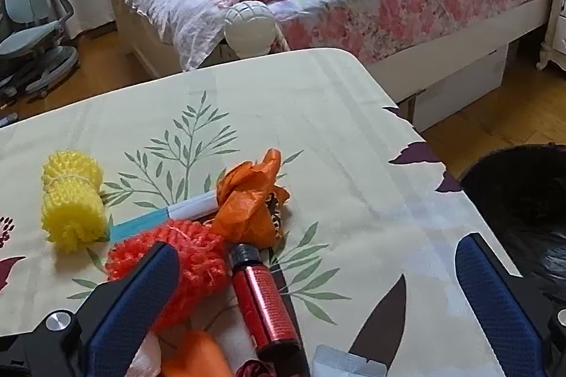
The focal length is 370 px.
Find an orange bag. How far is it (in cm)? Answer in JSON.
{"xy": [242, 220], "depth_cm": 21.2}
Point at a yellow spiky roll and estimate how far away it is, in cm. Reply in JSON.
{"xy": [71, 214], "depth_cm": 20.9}
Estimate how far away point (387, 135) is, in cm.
31.8
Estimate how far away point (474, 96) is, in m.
1.416
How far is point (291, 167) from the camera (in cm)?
28.8
